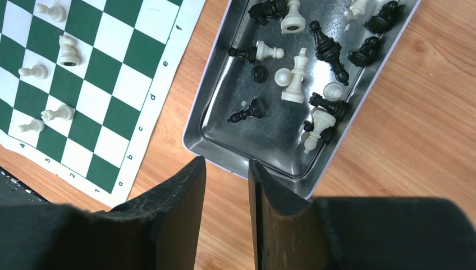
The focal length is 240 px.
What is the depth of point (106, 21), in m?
0.24
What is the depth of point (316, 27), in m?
0.19
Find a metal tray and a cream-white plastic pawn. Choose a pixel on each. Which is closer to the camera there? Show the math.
Metal tray: pixel (263, 140), depth ≈ 23.5 cm
Cream-white plastic pawn: pixel (324, 120), depth ≈ 20.4 cm
Compare the depths: 20.4 < 23.5
Closer: cream-white plastic pawn
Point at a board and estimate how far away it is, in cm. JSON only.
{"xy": [131, 35], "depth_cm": 23.9}
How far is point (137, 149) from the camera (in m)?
0.27
